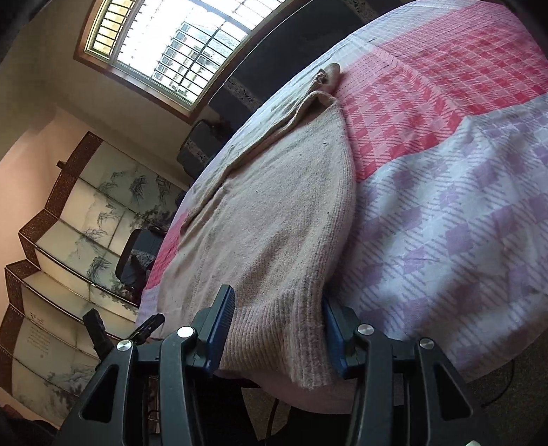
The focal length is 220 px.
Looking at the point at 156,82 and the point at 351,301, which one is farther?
the point at 156,82

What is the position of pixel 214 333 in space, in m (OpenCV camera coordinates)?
(-0.025, 0.045, 0.078)

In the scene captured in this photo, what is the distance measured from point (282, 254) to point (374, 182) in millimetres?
83

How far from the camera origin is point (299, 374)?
0.081 meters

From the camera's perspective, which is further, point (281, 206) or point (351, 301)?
point (281, 206)

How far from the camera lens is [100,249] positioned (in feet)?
5.450

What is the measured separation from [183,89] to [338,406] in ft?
7.726

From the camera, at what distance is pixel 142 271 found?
58.57 inches

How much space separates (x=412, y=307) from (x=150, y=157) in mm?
2594

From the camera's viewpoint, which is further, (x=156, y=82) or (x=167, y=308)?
(x=156, y=82)

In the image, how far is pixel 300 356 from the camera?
3.31 inches

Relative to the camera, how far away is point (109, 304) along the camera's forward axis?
1.448 metres

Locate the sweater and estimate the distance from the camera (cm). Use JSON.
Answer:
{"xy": [276, 221], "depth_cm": 18.9}

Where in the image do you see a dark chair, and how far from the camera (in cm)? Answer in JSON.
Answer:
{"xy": [139, 256], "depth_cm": 154.4}

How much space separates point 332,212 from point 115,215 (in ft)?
7.786

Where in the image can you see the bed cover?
(469, 193)

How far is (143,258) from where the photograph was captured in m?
1.548

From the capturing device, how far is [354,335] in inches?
2.81

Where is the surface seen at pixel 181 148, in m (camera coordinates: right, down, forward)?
(-0.886, -0.732, 1.867)

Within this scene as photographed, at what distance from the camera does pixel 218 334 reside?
82mm

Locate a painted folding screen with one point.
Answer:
(73,242)
